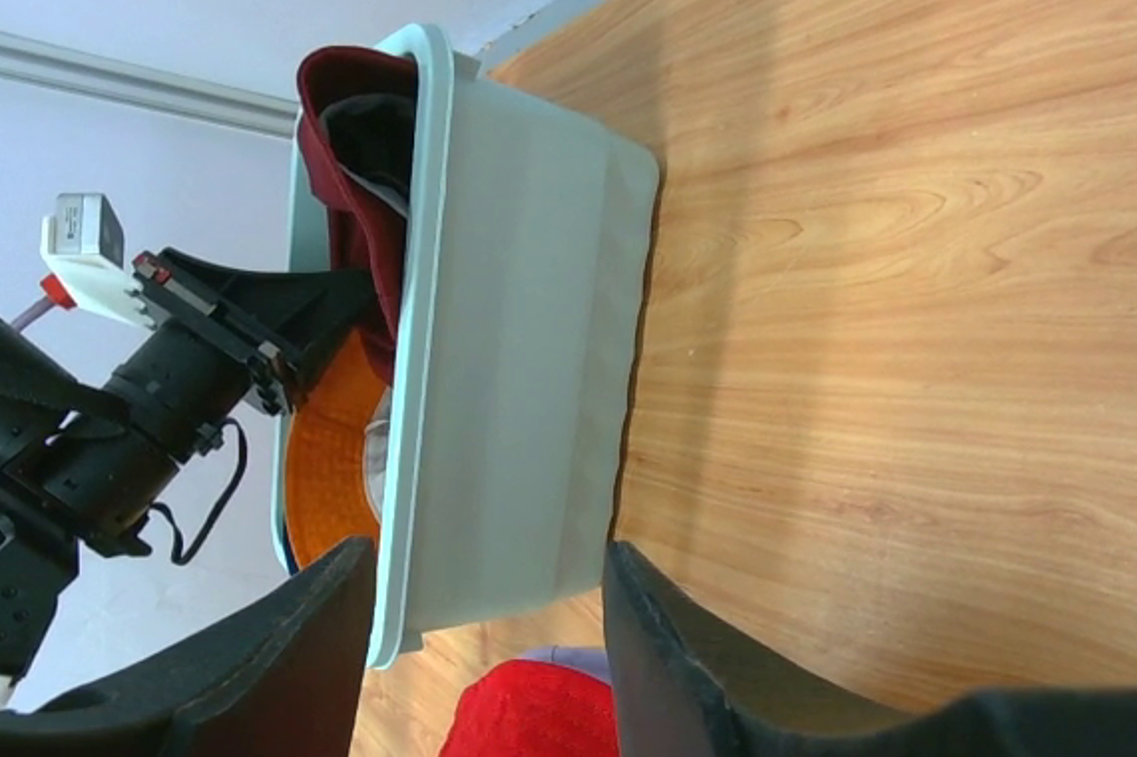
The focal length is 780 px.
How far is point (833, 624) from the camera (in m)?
0.315
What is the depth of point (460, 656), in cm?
60.7
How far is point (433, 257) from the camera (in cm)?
32.3
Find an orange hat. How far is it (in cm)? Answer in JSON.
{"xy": [329, 510], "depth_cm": 47.7}
